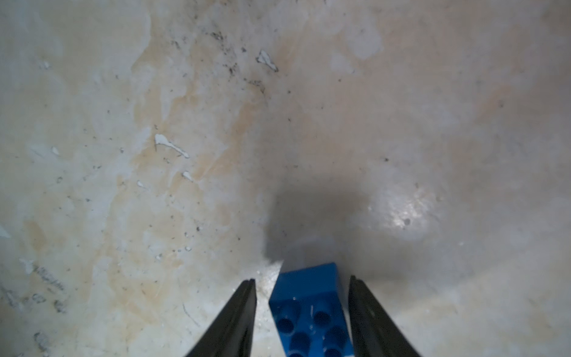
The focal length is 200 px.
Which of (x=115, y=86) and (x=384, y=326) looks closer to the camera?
(x=384, y=326)

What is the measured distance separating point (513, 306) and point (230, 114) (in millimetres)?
156

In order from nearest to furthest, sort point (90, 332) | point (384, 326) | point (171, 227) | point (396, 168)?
point (384, 326), point (396, 168), point (171, 227), point (90, 332)

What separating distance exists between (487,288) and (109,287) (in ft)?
0.688

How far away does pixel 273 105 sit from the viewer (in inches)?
3.74

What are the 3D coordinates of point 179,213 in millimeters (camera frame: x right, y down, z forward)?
(-58, 18, 115)

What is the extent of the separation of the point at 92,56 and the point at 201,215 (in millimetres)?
93

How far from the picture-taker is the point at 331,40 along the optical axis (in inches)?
3.37

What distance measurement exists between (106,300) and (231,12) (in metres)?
0.175

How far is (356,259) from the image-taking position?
10.1 centimetres

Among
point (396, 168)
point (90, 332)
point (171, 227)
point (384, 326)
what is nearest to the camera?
point (384, 326)

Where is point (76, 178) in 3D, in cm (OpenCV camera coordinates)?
(-12.1, 0.0, 12.4)

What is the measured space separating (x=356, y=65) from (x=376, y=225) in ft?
0.222

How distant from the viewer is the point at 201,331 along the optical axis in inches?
5.03

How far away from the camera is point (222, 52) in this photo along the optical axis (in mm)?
95

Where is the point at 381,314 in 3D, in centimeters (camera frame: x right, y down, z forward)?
(3.4, 4.5, 7.2)

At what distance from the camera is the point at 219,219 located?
0.365 feet

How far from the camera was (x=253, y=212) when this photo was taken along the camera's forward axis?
107 millimetres

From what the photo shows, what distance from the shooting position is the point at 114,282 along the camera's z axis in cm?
13.4

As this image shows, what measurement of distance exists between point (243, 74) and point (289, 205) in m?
0.062

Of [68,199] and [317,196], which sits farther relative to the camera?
[68,199]

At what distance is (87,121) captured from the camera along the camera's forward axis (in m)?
0.116

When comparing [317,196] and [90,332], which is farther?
[90,332]
